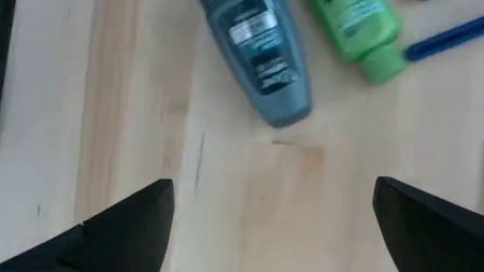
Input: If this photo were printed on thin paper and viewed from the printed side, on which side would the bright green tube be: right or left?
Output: right
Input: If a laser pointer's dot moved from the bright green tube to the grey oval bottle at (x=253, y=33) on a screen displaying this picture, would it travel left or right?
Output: left
